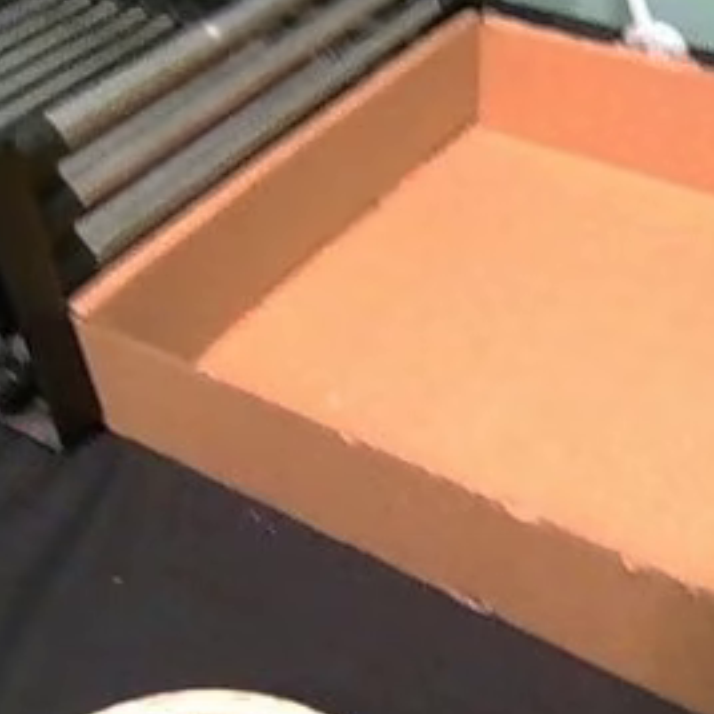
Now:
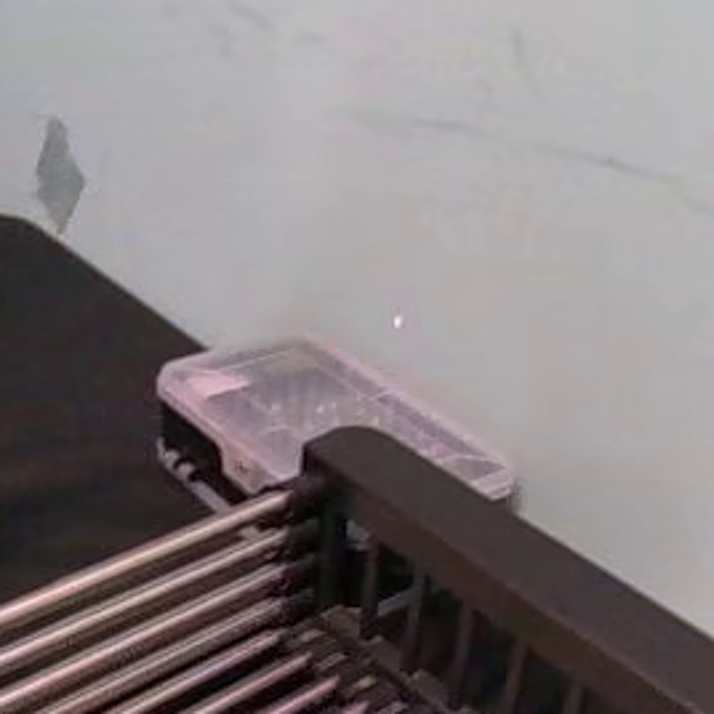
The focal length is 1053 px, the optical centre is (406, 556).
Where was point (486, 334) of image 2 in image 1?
out of view
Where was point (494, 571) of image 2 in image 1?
out of view
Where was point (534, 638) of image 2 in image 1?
out of view
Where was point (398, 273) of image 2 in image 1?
out of view
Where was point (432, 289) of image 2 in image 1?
out of view
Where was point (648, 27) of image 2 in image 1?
out of view
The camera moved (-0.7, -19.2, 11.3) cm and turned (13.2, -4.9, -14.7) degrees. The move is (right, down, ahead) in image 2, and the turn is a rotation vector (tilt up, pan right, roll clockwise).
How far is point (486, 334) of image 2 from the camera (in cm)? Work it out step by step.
Same point in image 1: out of view, so can't triangulate
Estimated depth ≈ 44.5 cm
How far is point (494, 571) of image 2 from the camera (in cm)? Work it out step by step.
Same point in image 1: out of view, so can't triangulate
Estimated depth ≈ 31.9 cm
